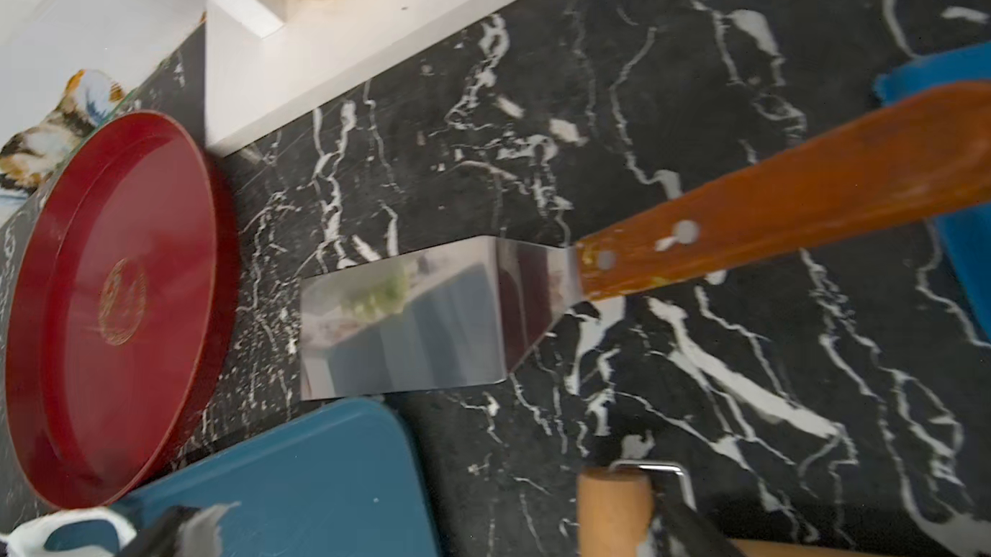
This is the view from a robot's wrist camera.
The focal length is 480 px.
Q: Would a leftward sideways sweep of the gripper, in the camera's view, be the direction that could clip the scraper seen at (897,155)?
A: no
Q: After flipping this image so top swaps with bottom, is the scraper seen at (897,155) on the left or right?
A: right
Q: If a hook dragged the red plate seen at (125,299) horizontally until it lined up with the picture's centre, would it move left or right?
A: right
